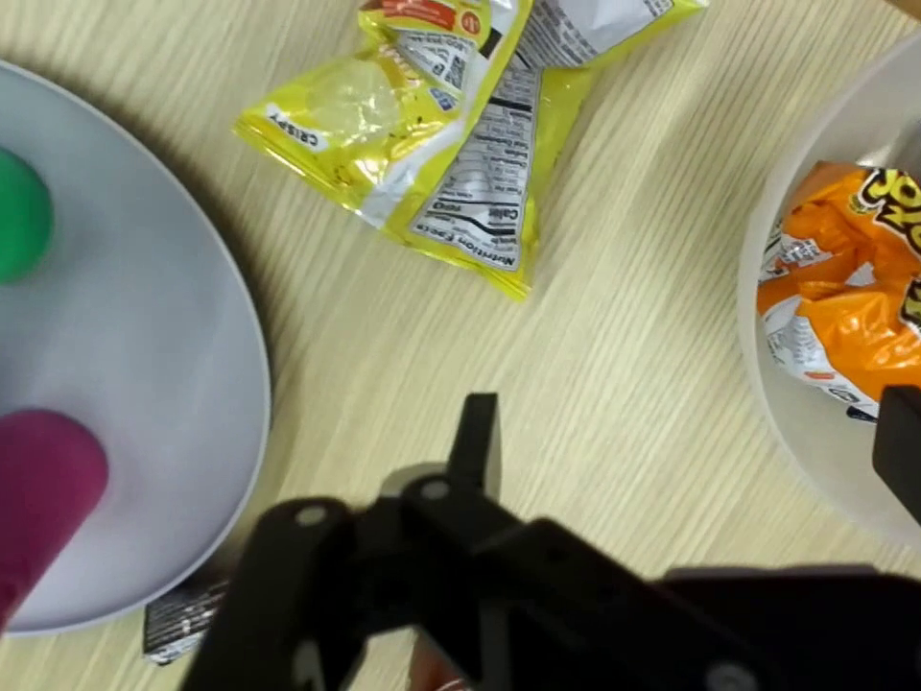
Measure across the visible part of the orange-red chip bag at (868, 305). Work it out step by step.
Real size ~ 8.7 cm
Endpoints: (863, 412), (876, 169)
Apparent size = sqrt((876 - 863)**2 + (412 - 169)**2) = 243 px
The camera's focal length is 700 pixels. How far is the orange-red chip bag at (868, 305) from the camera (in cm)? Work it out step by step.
Depth = focal length * real size / apparent size = 700 * 8.7 / 243 = 25.1 cm
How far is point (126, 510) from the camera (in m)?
0.337
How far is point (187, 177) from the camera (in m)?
0.304
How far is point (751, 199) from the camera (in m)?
0.316
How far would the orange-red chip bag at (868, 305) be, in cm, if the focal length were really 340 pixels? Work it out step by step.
Depth = focal length * real size / apparent size = 340 * 8.7 / 243 = 12.2 cm
